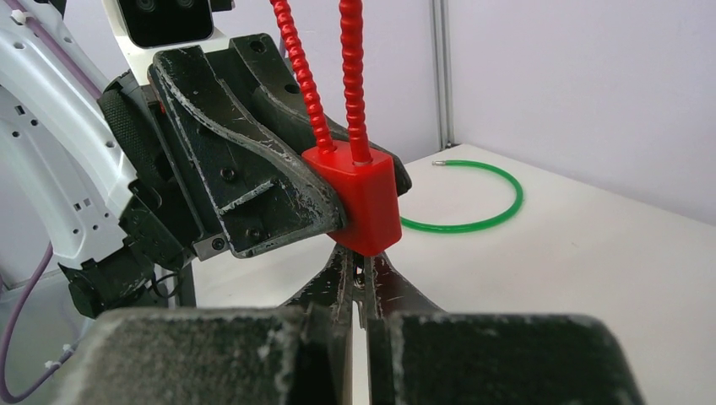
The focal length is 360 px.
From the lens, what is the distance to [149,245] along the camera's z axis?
0.905 feet

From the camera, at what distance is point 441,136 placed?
100.8cm

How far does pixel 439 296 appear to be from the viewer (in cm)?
48.1

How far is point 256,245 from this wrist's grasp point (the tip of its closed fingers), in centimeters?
4.6

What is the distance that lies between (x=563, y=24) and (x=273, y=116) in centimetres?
66.3

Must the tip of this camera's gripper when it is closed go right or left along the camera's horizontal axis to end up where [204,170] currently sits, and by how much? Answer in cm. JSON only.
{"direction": "left", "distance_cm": 6.9}

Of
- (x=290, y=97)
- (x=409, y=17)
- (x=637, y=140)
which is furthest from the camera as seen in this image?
(x=409, y=17)

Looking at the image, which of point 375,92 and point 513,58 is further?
point 375,92

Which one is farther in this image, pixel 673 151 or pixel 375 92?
pixel 375 92

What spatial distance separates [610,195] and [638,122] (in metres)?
0.13

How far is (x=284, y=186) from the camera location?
133mm

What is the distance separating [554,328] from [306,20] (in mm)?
821

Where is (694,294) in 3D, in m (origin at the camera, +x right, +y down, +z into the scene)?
(0.387, 0.106, 0.418)

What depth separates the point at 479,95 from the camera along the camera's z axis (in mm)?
861

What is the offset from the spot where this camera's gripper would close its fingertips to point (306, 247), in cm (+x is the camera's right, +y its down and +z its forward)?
(-9.4, 6.0, 48.7)

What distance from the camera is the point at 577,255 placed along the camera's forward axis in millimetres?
507

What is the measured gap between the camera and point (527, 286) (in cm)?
47.0

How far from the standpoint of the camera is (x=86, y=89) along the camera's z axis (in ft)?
0.93

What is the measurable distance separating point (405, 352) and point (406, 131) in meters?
0.95

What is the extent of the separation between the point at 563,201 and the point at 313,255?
17.54 inches

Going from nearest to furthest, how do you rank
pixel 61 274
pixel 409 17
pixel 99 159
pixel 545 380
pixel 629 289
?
pixel 545 380
pixel 99 159
pixel 629 289
pixel 61 274
pixel 409 17

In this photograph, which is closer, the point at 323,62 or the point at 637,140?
the point at 637,140

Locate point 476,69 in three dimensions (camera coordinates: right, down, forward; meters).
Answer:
(0.267, -0.309, 0.836)

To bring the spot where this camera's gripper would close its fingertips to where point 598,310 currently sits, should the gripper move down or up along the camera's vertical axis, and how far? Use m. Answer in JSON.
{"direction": "down", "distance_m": 0.107}

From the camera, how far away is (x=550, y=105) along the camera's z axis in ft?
2.30

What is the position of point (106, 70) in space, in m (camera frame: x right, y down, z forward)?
(-0.440, -0.230, 0.621)

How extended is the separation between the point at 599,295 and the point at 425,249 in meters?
0.24
